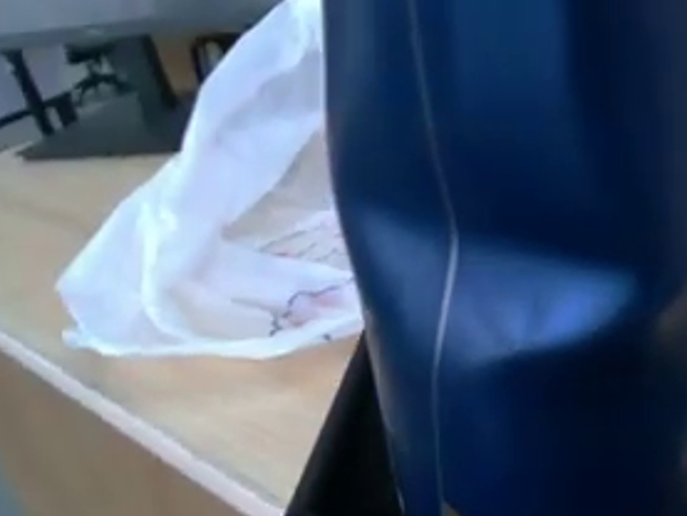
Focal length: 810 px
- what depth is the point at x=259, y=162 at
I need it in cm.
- 61.7 centimetres
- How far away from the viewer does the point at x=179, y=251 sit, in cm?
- 51.1 centimetres
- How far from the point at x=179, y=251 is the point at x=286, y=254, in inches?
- 2.9 inches
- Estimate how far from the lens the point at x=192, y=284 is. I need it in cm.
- 50.6 centimetres
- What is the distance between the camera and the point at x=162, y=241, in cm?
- 51.1 centimetres
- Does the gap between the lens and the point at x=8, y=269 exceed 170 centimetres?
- No
